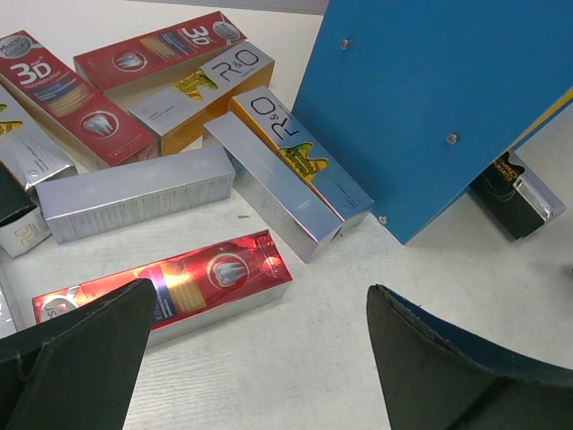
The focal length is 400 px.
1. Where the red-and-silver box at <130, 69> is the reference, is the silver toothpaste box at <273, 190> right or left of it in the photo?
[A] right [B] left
A
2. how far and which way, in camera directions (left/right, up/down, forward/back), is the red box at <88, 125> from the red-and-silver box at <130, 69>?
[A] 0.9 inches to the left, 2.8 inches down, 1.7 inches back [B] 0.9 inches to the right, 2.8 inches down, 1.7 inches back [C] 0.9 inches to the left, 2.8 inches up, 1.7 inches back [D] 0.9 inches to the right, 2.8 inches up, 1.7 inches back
A
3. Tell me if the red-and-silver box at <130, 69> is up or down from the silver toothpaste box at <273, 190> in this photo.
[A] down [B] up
B
